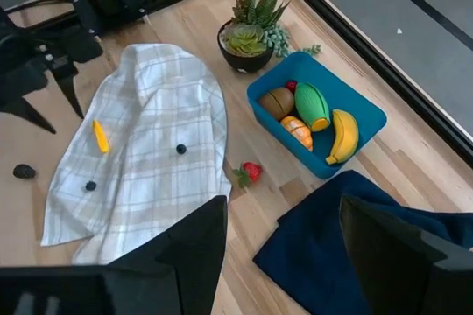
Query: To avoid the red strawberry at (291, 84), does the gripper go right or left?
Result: left
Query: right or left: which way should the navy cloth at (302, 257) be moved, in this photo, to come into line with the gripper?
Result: left
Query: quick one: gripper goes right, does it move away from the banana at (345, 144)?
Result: no
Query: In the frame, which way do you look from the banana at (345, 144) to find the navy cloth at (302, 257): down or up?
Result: down
